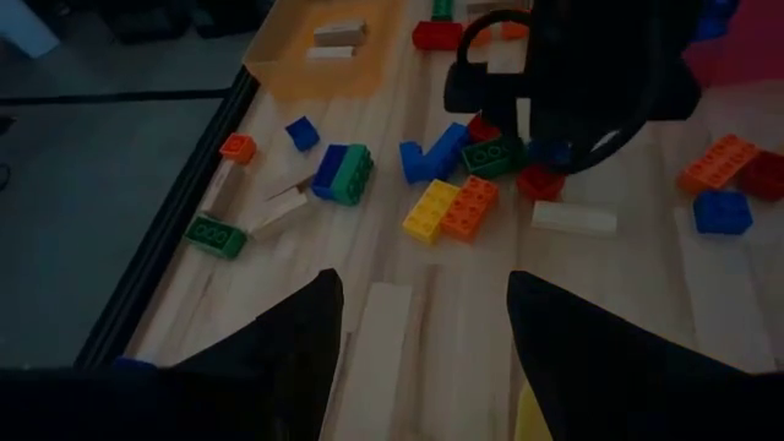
Q: Relative to the blue brick at (723, 213), does the gripper go toward or away from it when sliding slightly left in the camera's view?
A: away from
Q: Seen from the camera, does reaching the yellow two-by-four-stud brick at (423, 219) from its left put the hand between the blue brick at (723, 213) and the yellow two-by-four-stud brick at (423, 219)?
A: no
